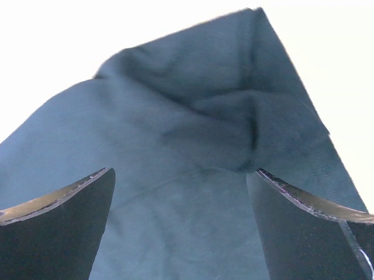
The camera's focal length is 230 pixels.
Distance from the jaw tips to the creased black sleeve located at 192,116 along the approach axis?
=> Around 5.3 cm to go.
